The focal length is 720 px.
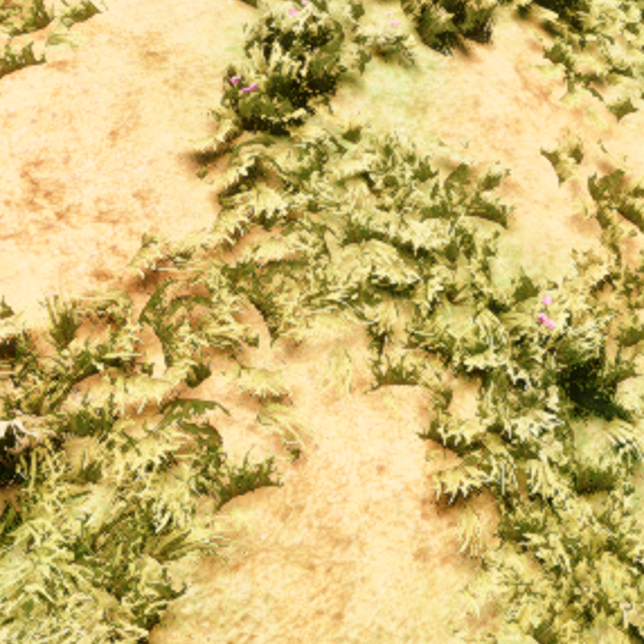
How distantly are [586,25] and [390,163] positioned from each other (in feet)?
8.19

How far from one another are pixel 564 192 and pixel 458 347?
1.48 metres

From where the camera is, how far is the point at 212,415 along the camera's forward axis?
3.54 m

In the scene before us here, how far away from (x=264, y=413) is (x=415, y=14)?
3074 millimetres

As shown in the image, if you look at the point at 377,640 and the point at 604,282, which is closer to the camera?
the point at 377,640

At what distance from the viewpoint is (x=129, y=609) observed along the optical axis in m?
3.20

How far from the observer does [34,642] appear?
3.13 metres

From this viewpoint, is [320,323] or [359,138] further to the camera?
[359,138]

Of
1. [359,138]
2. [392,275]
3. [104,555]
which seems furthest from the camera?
[359,138]

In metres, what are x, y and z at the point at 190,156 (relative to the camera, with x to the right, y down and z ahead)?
(-0.69, -0.93, 4.04)

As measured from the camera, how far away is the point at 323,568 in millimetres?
3409

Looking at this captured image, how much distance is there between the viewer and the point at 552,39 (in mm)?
5191

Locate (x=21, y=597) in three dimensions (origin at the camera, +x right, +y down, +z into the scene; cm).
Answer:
(-107, 99, 318)

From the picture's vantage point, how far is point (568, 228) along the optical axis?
434 centimetres

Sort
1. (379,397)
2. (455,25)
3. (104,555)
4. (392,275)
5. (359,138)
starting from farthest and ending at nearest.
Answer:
1. (455,25)
2. (359,138)
3. (392,275)
4. (379,397)
5. (104,555)

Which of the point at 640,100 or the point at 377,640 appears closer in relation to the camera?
the point at 377,640

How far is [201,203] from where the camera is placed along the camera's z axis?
3934 mm

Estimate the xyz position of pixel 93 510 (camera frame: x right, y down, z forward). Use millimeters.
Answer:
(-892, 732, 3371)

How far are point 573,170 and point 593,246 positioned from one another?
1.92 ft

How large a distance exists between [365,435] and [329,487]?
0.94 ft

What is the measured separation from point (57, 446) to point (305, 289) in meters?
1.27

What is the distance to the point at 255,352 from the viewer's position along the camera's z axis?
3681 millimetres

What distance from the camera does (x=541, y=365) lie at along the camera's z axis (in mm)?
3690
